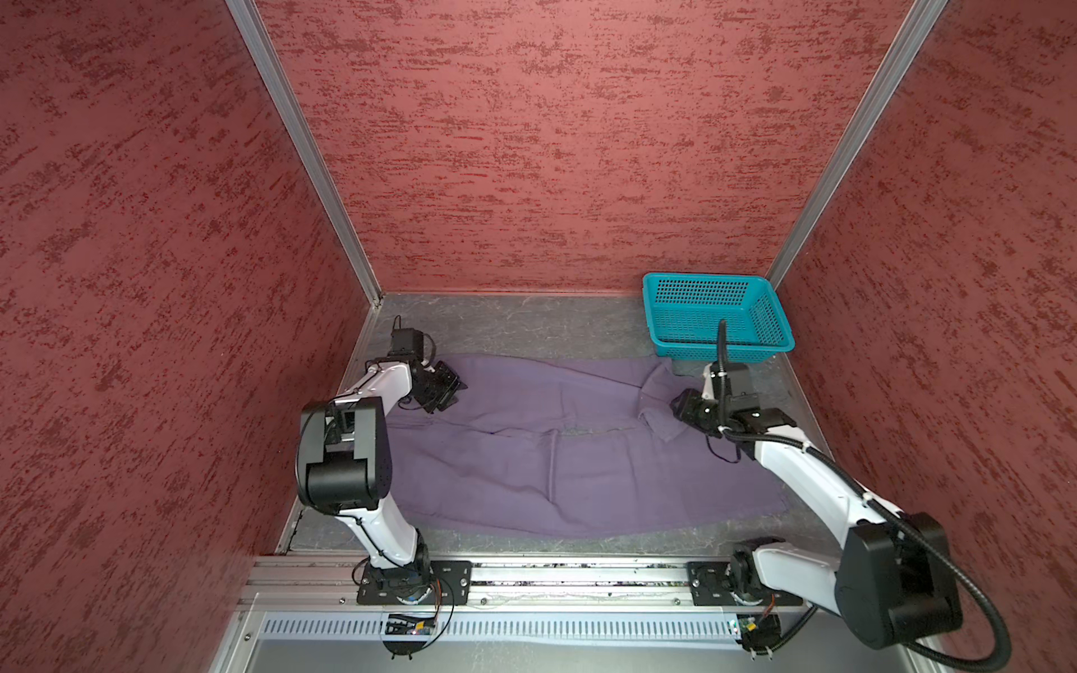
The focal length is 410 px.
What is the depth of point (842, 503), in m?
0.464
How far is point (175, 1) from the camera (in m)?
0.609
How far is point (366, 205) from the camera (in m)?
1.041
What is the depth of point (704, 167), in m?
0.951
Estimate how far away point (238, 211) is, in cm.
73.2
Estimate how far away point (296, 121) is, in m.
0.856
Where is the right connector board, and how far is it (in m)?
(763, 631), 0.716 m
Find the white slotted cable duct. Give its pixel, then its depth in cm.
(270, 626), 71.5 cm
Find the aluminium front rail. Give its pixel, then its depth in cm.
(274, 582), 76.4 cm
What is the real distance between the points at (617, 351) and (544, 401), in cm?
25.2
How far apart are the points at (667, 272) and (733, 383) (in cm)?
59.4
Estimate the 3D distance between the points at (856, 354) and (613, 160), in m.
0.694
